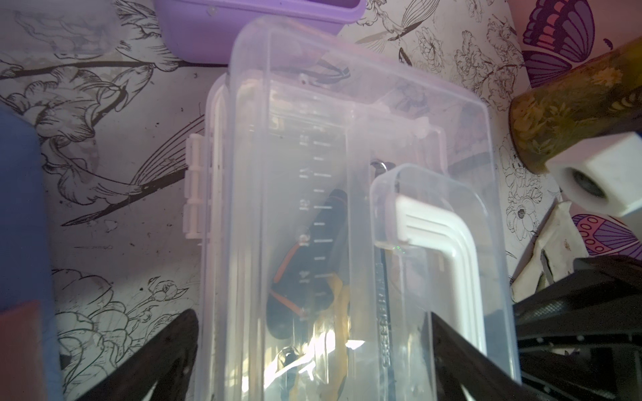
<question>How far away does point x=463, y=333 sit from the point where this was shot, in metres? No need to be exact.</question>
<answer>roughly 0.11 metres</answer>
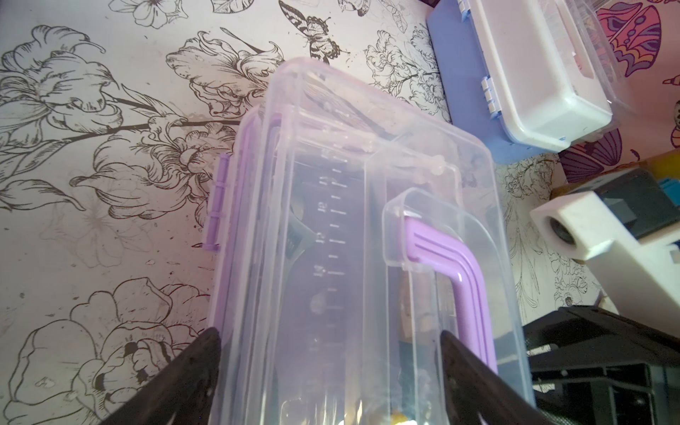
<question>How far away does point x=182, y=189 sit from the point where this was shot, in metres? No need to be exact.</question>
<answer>roughly 0.18 metres</answer>
